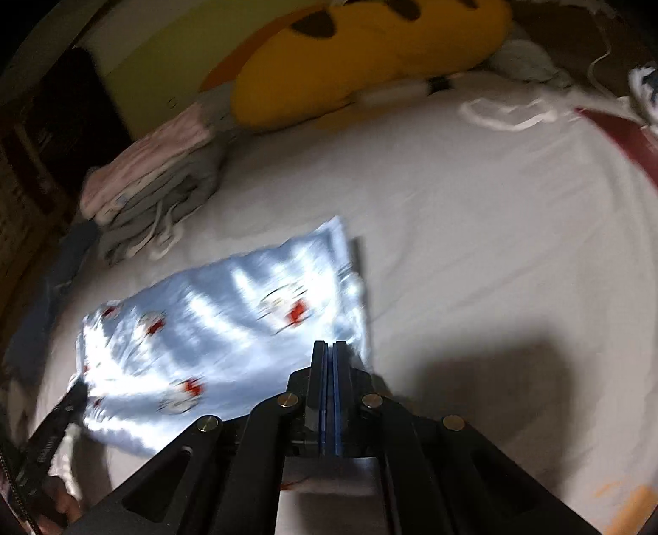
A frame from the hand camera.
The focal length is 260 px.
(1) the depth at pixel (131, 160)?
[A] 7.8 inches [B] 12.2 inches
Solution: [B]
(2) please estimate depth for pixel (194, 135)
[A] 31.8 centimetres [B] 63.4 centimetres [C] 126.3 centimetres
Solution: [A]
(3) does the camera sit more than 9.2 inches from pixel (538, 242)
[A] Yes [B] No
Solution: [B]
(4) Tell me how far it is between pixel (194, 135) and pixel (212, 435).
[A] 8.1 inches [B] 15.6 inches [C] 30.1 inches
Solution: [B]
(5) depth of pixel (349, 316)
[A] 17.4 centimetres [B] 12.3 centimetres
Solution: [B]
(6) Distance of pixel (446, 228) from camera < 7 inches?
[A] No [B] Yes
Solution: [B]
